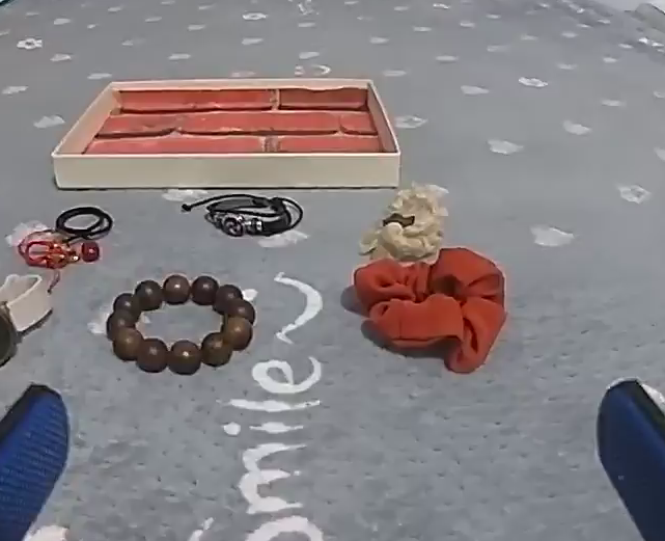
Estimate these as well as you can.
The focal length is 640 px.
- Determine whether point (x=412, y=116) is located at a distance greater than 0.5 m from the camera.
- yes
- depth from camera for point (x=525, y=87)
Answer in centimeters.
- 89.3 cm
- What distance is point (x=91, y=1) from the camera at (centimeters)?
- 138.3 cm
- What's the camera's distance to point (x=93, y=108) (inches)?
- 26.6 in
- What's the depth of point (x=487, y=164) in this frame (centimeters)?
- 64.2 cm
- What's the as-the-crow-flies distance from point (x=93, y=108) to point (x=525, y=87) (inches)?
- 23.9 in
